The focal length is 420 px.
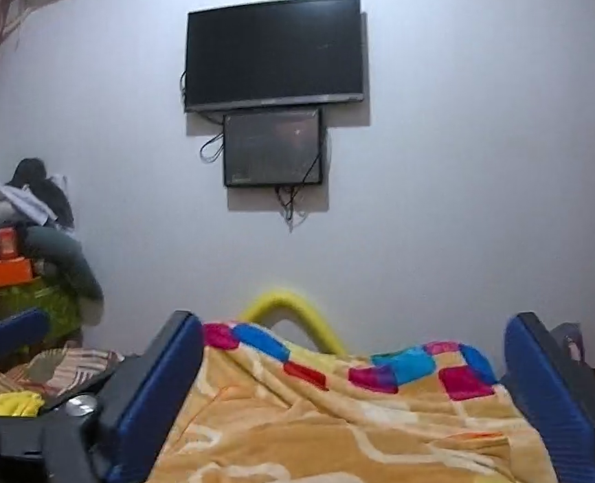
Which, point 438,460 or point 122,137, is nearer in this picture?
point 438,460

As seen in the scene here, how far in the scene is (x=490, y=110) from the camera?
149.3 cm

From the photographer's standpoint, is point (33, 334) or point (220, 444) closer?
point (33, 334)

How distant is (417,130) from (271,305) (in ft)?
2.980

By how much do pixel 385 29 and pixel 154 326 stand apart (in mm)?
1635

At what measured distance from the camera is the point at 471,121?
151.3cm

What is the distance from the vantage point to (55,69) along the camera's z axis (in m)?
1.799

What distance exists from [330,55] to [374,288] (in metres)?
0.926

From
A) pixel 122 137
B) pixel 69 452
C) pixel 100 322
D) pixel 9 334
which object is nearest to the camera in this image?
pixel 69 452

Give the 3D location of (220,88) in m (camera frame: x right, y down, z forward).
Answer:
(-0.316, -0.596, 1.584)

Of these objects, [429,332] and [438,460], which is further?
[429,332]

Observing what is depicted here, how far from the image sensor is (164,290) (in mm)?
1829

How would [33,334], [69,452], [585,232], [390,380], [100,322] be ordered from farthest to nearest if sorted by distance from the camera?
[100,322] > [585,232] > [390,380] > [33,334] > [69,452]

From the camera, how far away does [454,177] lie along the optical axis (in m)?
1.556

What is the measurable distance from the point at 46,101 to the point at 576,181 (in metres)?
2.528

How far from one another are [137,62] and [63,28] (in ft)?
1.894

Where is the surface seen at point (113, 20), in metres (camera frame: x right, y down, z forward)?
(-0.926, -1.031, 1.712)

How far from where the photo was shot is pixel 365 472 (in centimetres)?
52.2

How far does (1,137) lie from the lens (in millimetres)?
1910

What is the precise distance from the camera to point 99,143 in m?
1.797

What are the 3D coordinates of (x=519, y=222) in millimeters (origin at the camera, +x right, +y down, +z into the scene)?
(885, -64, 1534)

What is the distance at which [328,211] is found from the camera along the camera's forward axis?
5.445 feet

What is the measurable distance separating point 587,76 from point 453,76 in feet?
2.050
